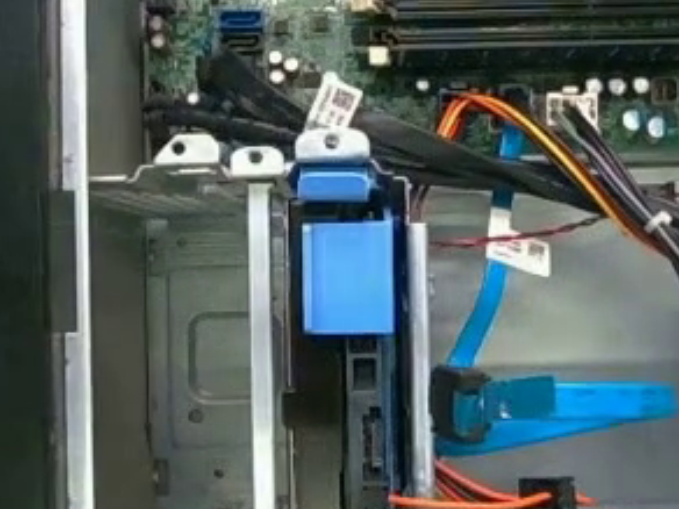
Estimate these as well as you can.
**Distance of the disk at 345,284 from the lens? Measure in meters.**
0.218 m

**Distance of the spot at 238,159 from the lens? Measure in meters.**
0.218 m

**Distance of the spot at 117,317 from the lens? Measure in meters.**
0.329 m

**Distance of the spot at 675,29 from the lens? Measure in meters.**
0.348 m

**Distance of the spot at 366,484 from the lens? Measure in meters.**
0.222 m

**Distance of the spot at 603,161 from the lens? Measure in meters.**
0.308 m

